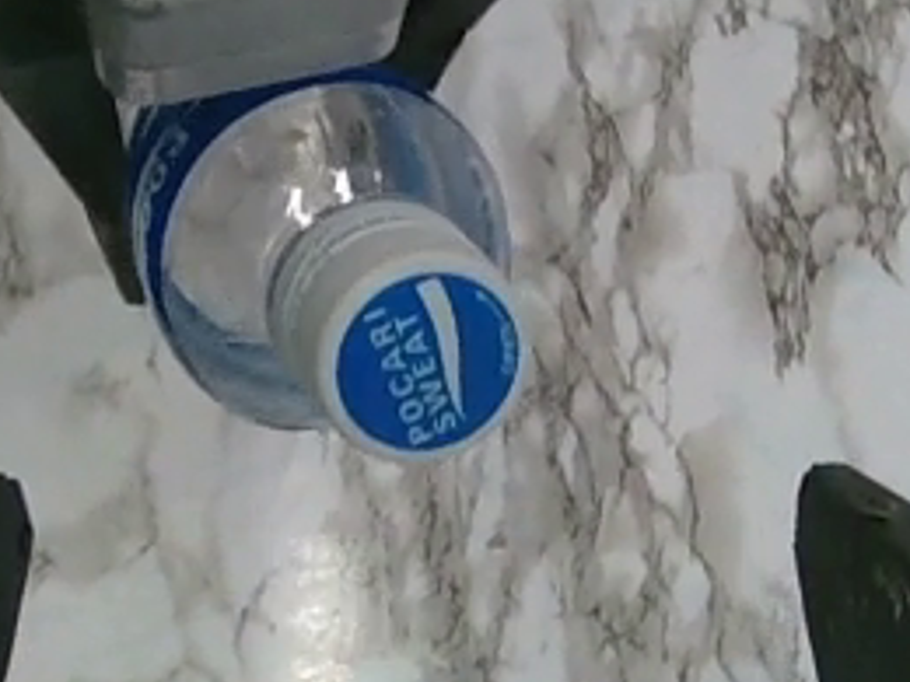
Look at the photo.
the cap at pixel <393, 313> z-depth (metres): 0.172
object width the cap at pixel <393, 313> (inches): 1.1
